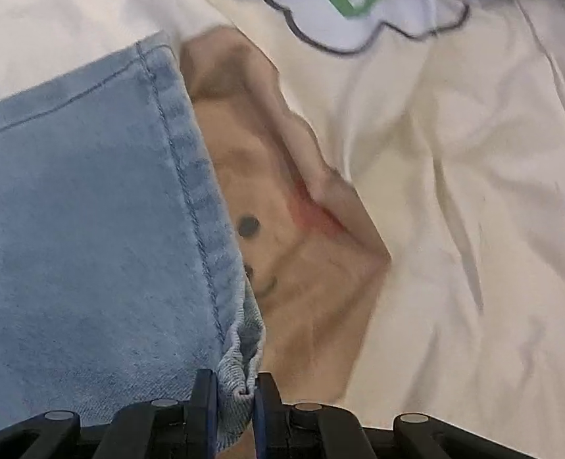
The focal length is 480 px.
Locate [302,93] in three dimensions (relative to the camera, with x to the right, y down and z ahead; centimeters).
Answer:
(1.1, -6.7, 23.3)

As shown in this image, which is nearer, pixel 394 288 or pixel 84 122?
pixel 84 122

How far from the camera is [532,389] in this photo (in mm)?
199

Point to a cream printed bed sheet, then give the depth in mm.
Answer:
(473, 188), 221 mm

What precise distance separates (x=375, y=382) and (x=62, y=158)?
0.536 feet

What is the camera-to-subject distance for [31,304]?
162 millimetres

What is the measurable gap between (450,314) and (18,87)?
26.9cm

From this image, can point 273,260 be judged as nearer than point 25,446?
No

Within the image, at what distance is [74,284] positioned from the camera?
0.163 meters

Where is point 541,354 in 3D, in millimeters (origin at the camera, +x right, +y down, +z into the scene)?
(123, 56, 202)

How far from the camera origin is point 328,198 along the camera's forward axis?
21.1cm

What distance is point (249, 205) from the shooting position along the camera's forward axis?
23.0 cm

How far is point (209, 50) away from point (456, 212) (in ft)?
0.464

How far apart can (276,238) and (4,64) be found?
20.7 cm

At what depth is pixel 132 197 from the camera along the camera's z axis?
17.0cm

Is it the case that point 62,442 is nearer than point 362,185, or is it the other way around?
point 62,442

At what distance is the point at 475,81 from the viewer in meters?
0.231

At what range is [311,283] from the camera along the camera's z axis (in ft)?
0.733
